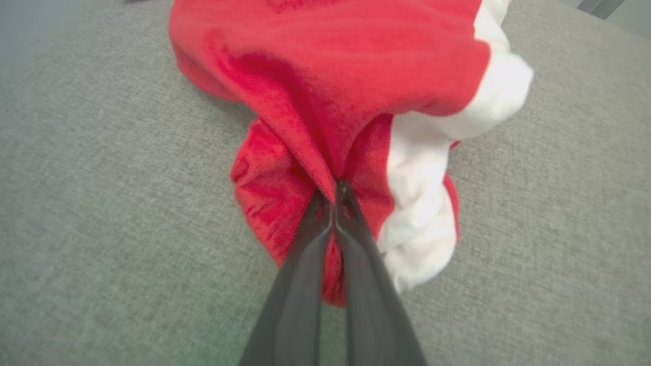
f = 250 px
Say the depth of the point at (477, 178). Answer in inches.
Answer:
4.6 in
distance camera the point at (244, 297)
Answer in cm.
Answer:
8.7 cm
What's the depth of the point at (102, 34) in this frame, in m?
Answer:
0.135 m
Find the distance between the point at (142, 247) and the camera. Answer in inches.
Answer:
3.5 in
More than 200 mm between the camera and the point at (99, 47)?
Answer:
no
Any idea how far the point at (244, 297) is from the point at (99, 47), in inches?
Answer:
6.2 in
